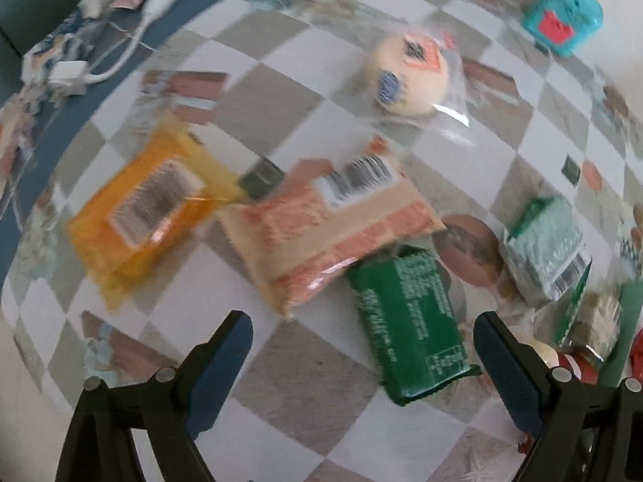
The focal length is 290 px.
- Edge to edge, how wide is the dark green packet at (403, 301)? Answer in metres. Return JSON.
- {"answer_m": 0.04}
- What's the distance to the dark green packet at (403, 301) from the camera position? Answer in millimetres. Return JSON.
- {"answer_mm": 135}
